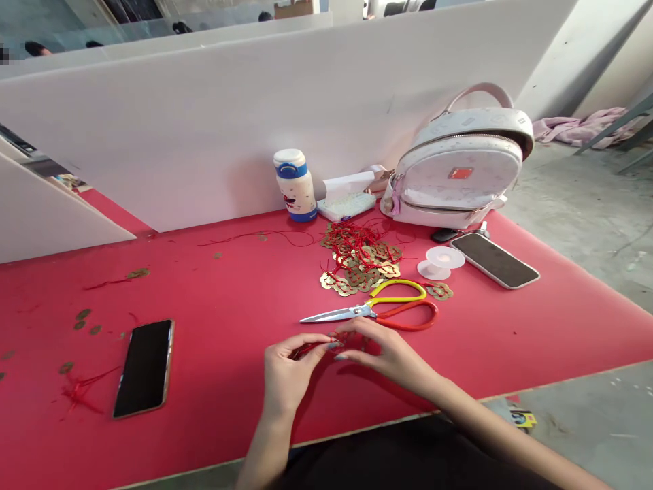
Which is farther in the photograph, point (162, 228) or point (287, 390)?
point (162, 228)

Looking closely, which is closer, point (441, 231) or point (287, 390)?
point (287, 390)

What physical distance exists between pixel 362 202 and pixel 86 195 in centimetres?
103.9

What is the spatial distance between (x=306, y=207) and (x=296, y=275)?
0.211 metres

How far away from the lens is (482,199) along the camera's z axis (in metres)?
0.414

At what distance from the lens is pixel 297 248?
1.655ft

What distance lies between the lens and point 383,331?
29.0 cm

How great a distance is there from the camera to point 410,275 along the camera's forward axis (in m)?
0.438

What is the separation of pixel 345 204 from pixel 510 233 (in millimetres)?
379

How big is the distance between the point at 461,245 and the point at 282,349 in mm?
2856

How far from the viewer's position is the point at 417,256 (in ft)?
1.528

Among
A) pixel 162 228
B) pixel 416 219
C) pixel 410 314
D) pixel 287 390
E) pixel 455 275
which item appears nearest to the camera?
pixel 287 390

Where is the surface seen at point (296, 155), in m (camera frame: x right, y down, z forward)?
(-0.056, -0.225, 0.401)

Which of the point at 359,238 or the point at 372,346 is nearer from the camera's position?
the point at 372,346

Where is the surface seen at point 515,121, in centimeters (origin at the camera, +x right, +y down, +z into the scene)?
(29.1, -25.5, 35.4)

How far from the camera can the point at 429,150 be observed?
36.5cm

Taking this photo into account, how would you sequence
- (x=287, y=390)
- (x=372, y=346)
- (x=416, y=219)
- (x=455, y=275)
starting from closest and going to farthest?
1. (x=287, y=390)
2. (x=372, y=346)
3. (x=455, y=275)
4. (x=416, y=219)

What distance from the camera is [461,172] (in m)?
0.376

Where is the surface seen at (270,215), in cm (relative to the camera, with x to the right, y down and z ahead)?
(-15.7, -11.1, 59.1)

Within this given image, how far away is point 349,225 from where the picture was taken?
0.537 meters

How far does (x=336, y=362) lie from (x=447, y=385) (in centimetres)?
14.8

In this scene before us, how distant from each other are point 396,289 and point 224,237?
0.441 meters

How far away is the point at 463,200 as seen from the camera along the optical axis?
422 millimetres
